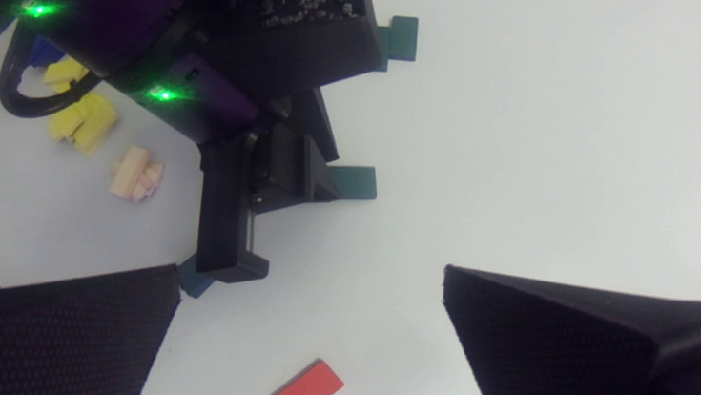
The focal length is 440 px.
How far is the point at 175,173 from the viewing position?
0.31 m

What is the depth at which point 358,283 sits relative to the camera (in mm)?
272

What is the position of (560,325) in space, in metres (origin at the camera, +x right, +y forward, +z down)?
(0.036, 0.067, 0.022)

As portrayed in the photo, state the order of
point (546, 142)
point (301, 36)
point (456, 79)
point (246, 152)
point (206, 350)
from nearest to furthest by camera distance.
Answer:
point (301, 36)
point (246, 152)
point (206, 350)
point (546, 142)
point (456, 79)

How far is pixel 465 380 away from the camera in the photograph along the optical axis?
24.6 cm

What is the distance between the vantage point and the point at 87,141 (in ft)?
1.01

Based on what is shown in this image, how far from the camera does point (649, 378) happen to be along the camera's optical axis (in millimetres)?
45

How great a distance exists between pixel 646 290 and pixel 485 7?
0.851ft

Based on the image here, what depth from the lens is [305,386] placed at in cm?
24.7

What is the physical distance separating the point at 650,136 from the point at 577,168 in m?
0.08

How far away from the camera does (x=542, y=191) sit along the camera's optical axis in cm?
28.0

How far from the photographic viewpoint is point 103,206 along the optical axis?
0.30 meters

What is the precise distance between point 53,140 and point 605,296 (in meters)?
0.42

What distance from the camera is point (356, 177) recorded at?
0.947 feet

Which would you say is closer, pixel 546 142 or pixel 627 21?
pixel 546 142

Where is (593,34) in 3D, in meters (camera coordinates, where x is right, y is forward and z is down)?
(0.215, 0.319, -0.136)

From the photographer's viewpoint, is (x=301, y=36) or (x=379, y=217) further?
(x=379, y=217)

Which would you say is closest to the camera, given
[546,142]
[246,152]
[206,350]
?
[246,152]

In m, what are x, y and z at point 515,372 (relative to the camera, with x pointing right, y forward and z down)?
(0.034, 0.080, 0.036)

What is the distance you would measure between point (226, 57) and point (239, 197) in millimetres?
53

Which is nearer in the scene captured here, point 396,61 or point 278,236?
point 278,236

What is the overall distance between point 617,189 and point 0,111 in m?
0.59

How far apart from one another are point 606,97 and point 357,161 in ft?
0.68
